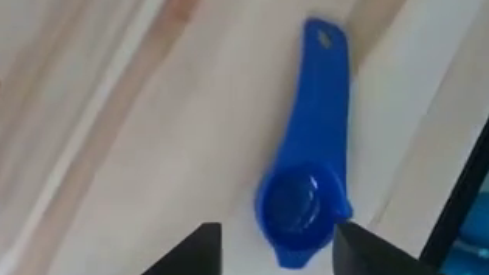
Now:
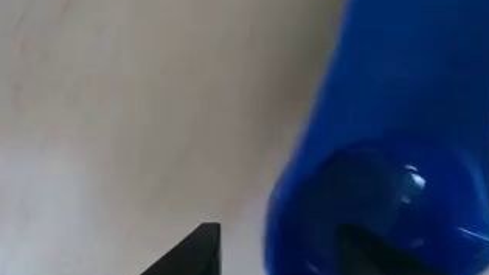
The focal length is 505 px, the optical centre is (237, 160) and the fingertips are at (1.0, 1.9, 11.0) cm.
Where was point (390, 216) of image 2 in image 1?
[307, 205]
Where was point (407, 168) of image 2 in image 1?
[311, 179]
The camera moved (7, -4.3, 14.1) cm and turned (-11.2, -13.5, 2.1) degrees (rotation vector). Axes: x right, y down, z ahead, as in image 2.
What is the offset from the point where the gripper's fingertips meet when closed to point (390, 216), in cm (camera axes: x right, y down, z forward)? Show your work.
Match in image 1: (307, 205)
Lens distortion: small
Corrected for the turn = (307, 205) rotated by (11.2, 13.5, -2.1) degrees = (435, 100)
Parallax in y = 100 − 216 = -116 px
Pixels from centre = 100 − 160 = -60 px
Depth = (focal length × move down − pixels from centre × move ahead) / parallax = (505 × (-4.3) − (-60) × 14.1) / (-116) = (-2171.5 − (-846)) / (-116) = -1325.5 / (-116) = 11.4 cm
Right of the camera = (x − centre x) × depth / focal length = (390 − 237) × 11.4 / 505 = 3.5 cm
Down from the camera = (y − centre y) × depth / focal length = (216 − 160) × 11.4 / 505 = 1.3 cm
Offset = (right, down, depth) − fingertips = (3.5, 1.3, 11.4) − (1.0, 1.9, 11.0) = (2.5, -0.6, 0.4) cm
Between the fingers? maybe
